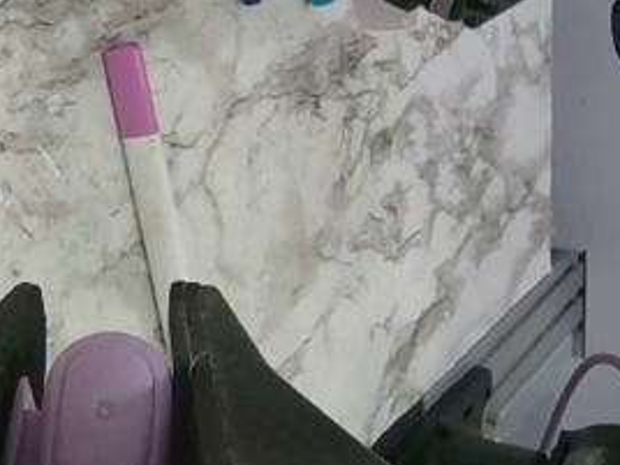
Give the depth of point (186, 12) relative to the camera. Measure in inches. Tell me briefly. Looks like 14.0 in.
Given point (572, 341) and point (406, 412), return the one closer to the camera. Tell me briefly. It's point (406, 412).
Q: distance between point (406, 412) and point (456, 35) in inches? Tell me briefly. It's about 8.5 in.
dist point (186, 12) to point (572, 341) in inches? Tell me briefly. Around 22.3 in.
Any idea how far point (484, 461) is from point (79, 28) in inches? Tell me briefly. Roughly 14.5 in.
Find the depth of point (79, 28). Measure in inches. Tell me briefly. Somewhere near 12.1 in.
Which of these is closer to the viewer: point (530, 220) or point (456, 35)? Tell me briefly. Going with point (456, 35).
